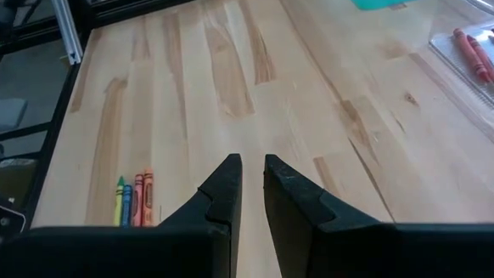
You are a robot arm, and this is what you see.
How far must the jaws travel forward to reach the level of the orange crayon at (476, 65)? Reply in plain English.
Answer: 8.6 in from the fingertips.
Camera frame question: should the TCP go up or down to point at the green-yellow crayon at (120, 181)? Reply in plain English.
Answer: Needs to go down.
How far forward is the red crayon at (493, 74), measured from the fingertips along where the gripper points? Reply in plain English.
Answer: 8.0 in or so.
In the left-right direction, how far is the orange crayon at (476, 65) from the fingers? Reply in plain English.
Answer: My estimate is 10.7 in to the right.
Camera view: the green-yellow crayon at (120, 181) left or right of the gripper? Reply in plain English.
Answer: I'd say left.
Which way, and how far, should the hand shift sideways to be centered on the red crayon at (493, 74)? Reply in plain English.
Answer: About 10.9 in to the right, I think.
Is the green-yellow crayon at (120, 181) beyond where the jaws end up after a 3 in advance along their pointing direction?
Answer: Yep.
